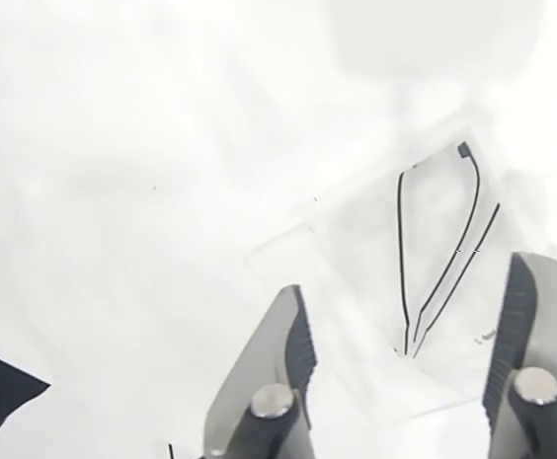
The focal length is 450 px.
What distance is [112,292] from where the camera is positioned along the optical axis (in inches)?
10.47

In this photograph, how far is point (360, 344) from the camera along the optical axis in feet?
0.671

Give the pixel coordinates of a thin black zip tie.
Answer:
[465, 150]

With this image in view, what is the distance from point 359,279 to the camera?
0.191m

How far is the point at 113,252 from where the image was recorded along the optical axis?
0.825ft

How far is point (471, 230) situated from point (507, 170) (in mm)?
27

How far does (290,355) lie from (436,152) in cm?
9.5

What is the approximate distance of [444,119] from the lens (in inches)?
5.93

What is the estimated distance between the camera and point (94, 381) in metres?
0.314

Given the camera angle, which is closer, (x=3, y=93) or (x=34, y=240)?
(x=3, y=93)

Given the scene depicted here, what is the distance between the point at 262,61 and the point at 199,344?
0.152m

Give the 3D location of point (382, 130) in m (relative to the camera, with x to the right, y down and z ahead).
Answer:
(0.039, -0.035, 0.162)

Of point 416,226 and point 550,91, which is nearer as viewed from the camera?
point 550,91

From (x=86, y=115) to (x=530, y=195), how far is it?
185mm

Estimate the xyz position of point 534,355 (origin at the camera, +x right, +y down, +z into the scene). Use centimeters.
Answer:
(5.1, 2.5, 7.6)

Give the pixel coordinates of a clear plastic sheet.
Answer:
(361, 263)

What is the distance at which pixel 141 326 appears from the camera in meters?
0.268

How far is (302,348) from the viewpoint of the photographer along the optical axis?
0.110 meters

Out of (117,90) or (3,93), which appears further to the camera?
(3,93)
